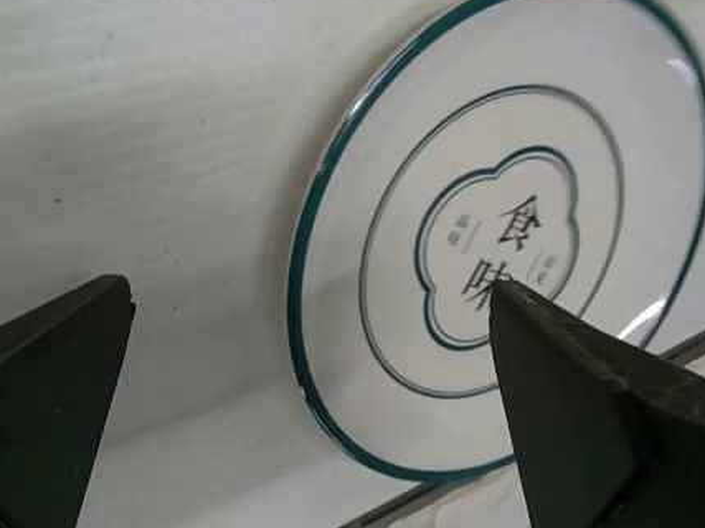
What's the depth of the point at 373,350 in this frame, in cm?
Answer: I'd say 22.7 cm.
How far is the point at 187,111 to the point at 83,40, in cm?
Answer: About 3.0 cm apart.
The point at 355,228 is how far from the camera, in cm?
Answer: Its depth is about 20.4 cm.
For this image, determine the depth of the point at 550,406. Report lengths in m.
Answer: 0.112 m from the camera.
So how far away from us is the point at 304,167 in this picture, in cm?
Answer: It's roughly 18.7 cm from the lens.
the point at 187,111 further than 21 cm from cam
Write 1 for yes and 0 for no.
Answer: 0
